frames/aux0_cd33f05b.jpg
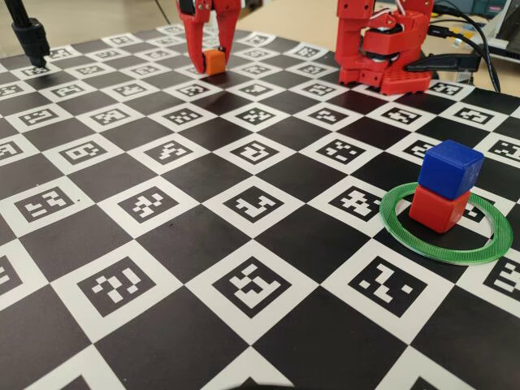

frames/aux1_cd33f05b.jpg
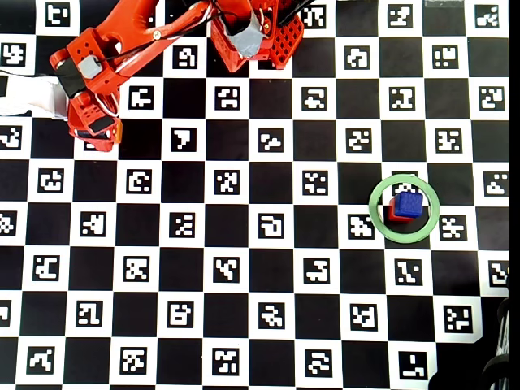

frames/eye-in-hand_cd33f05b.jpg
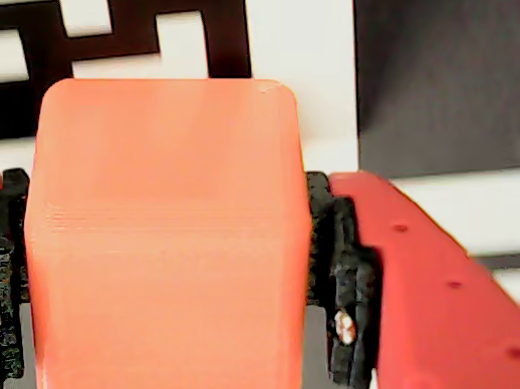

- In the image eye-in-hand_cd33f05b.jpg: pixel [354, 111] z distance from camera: 6.5 cm
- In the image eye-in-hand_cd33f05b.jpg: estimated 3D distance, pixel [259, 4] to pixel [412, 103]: 1.8 cm
